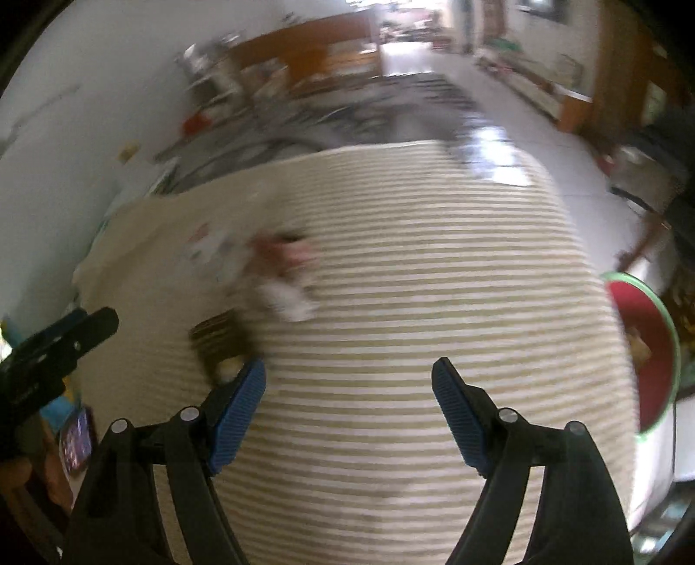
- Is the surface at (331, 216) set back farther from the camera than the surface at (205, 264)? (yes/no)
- Yes.
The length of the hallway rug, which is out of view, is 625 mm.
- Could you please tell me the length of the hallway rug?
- The hallway rug is 625 mm long.
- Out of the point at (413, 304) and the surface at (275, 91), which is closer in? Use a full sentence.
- Comparing how far the point at (413, 304) and the surface at (275, 91) are from the camera, the nearer is the point at (413, 304).
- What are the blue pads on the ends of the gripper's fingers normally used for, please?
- Gripping objects.
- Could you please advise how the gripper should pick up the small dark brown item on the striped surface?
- Close the padded fingers gently around its sides and lift it slowly.
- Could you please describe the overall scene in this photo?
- A gripper with dark arms and blue pads reaches over a surface with a pale striped covering, where a dark brown item and some blurry crumpled-looking items lie. A tiled floor stretches into the background of what looks like an indoor room. A red basin-like container with a green rim is at the right edge.
